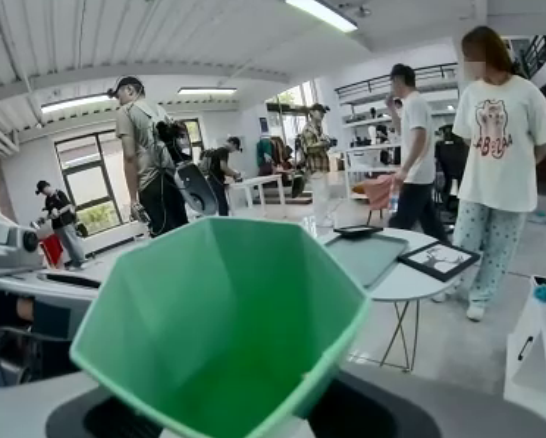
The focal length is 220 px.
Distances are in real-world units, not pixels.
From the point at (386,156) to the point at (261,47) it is 2.692 meters.
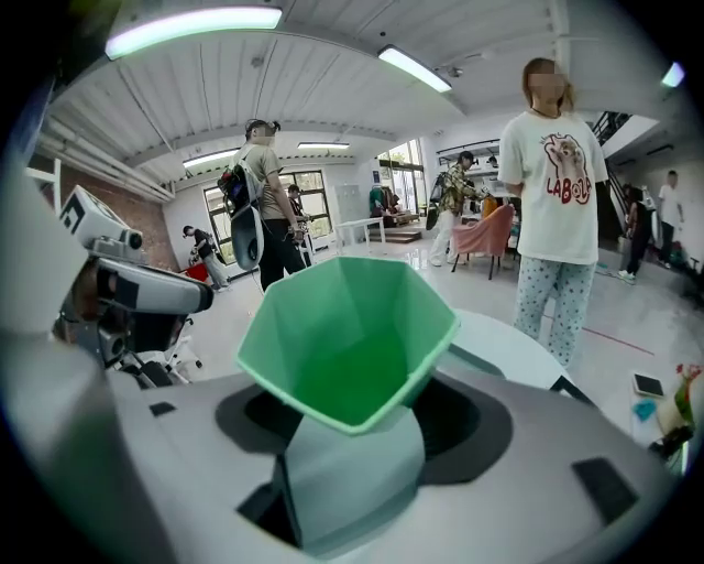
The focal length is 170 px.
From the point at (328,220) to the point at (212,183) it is 3.403 meters.
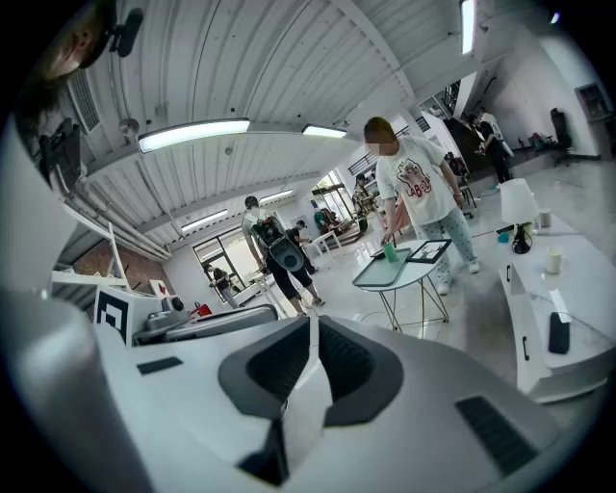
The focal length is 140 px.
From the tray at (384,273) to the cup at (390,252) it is 0.128 meters.
